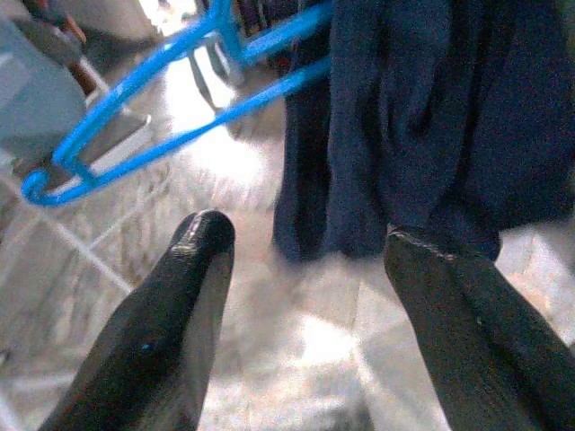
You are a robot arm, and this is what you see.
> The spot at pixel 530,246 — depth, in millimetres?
Approximately 929 mm.
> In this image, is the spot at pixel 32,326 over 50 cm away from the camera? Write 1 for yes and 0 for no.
1
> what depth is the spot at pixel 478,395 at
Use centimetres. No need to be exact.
Roughly 6 cm from the viewpoint.
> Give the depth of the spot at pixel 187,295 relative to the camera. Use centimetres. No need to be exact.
About 7 cm.
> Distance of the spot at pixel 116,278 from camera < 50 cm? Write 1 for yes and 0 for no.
0
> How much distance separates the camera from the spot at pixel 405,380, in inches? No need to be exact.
I'd say 31 in.
